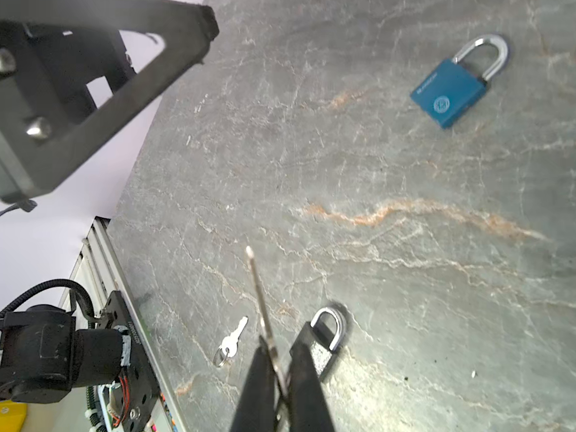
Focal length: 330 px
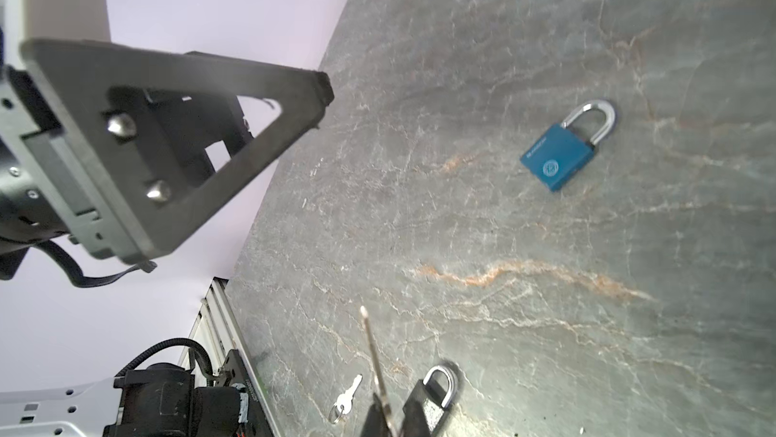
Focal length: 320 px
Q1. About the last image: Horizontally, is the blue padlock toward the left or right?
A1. Right

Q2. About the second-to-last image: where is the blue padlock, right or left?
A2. Right

